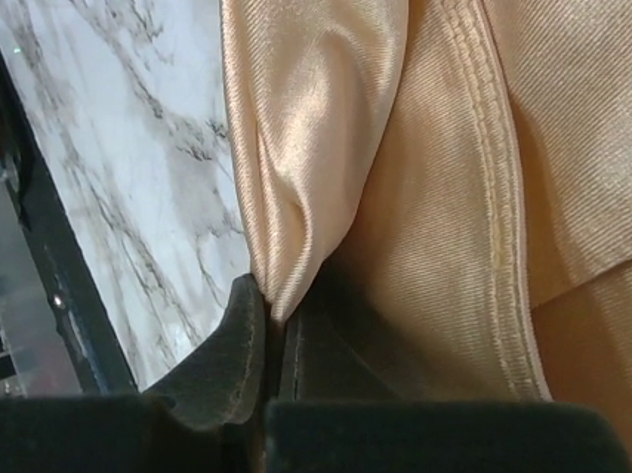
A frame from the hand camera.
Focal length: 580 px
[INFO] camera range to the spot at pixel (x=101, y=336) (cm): 36.5
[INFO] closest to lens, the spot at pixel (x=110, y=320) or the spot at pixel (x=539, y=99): spot at pixel (x=539, y=99)
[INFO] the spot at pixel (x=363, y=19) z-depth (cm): 10.2
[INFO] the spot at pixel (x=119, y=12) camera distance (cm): 21.5
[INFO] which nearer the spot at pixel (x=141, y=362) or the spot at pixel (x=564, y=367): spot at pixel (x=564, y=367)
